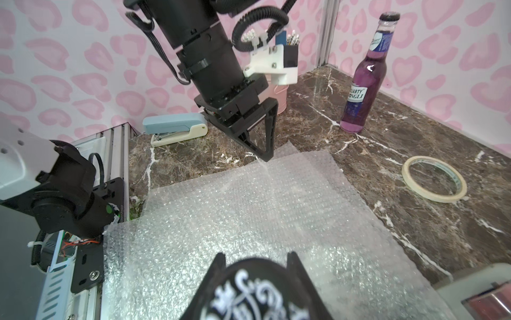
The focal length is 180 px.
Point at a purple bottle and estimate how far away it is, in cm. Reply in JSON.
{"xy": [371, 69], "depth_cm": 33.2}
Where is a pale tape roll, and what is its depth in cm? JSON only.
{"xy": [439, 163], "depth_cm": 34.5}
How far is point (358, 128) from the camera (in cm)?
41.9
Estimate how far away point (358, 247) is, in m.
0.272
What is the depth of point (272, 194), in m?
0.347
